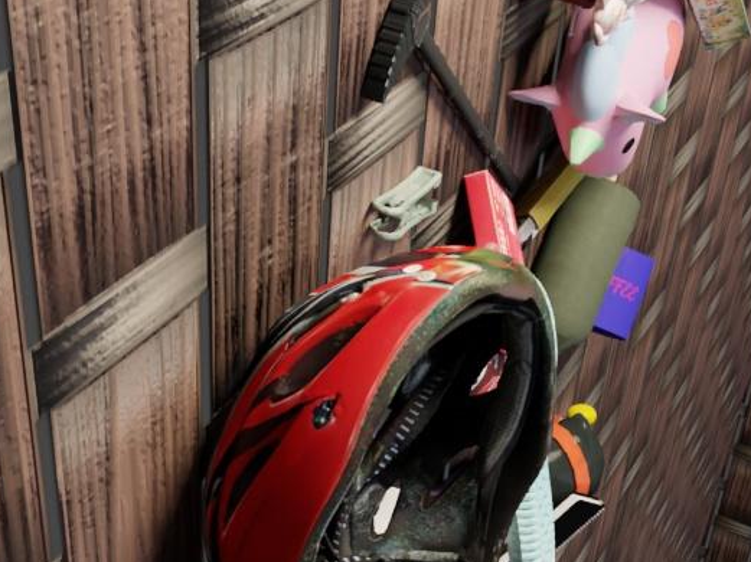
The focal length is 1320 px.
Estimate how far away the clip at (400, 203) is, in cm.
86.3
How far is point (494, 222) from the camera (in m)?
0.987
